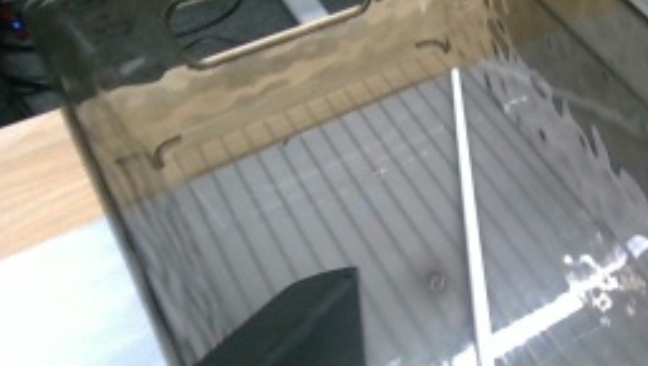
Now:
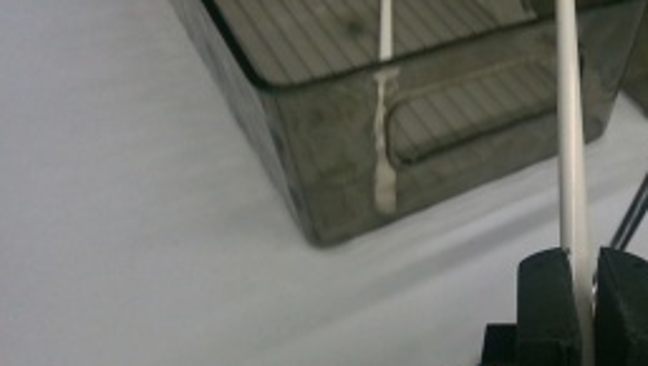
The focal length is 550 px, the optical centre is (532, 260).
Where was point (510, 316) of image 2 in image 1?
out of view
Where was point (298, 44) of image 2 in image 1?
[367, 323]
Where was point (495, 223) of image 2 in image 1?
out of view
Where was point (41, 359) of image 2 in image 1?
out of view
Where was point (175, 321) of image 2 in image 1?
out of view
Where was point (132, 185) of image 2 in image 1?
out of view
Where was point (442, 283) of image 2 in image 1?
out of view
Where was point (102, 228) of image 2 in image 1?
out of view
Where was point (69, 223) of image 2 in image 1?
out of view
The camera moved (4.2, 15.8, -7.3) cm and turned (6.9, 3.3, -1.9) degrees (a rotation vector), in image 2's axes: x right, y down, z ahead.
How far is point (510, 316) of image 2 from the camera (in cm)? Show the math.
Same point in image 1: out of view, so can't triangulate
Estimated depth ≈ 20.9 cm
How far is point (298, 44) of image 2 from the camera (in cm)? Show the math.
Same point in image 1: (367, 323)
Lens distortion: small
Without the rotation = (367, 323) rotated by (-6.9, -3.3, 1.9) degrees = (325, 387)
Disparity in y = 387 - 44 = 343 px
Pixels from centre = 387 - 260 = 127 px
Depth = (focal length * move down - pixels from centre * move ahead) / disparity = (550 * 15.8 - 127 * (-7.3)) / 343 = (8690 - (-927.1)) / 343 = 9617.1 / 343 = 28.0 cm
